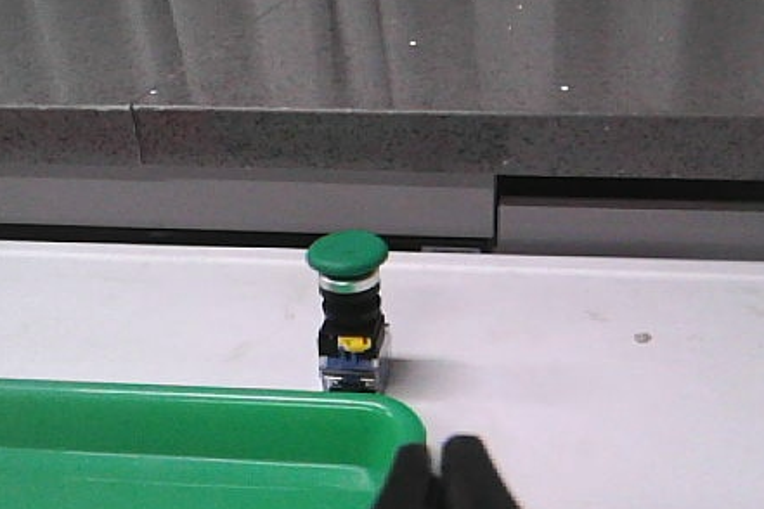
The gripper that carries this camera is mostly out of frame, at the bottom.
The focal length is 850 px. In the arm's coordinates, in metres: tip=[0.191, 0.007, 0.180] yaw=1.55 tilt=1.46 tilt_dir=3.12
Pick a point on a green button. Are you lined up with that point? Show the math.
Green button: pixel (347, 310)
Going straight down, the gripper lands: below the picture
Offset right in the picture ≈ -0.047 m
Offset up in the picture ≈ 0.257 m
Picture right, in the arm's axes = (cos(yaw), sin(yaw)) = (cos(1.55), sin(1.55)) = (0.021, 1.000)
Picture up, in the arm's axes = (-sin(yaw), cos(yaw)) = (-1.000, 0.021)
Move = offset right * picture right + offset up * picture up = -0.047 * (0.021, 1.000) + 0.257 * (-1.000, 0.021) = (-0.258, -0.042) m
Target = tip + move = (0.191, 0.007) + (-0.258, -0.042) = (-0.067, -0.035) m
Distance to move = sqrt((-0.258)^2 + (-0.042)^2) = 0.261 m
Lined up (within 0.02 m)? 0.261 >= 0.02, so no
